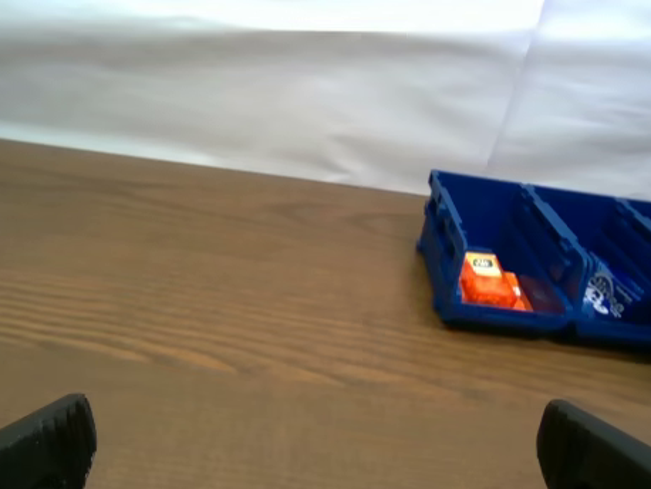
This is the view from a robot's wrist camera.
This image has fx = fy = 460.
Depth-wise, along the approach, the tray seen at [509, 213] lies in front of the fingers by 38.1cm.
The side of the gripper that the tray is on is the right.
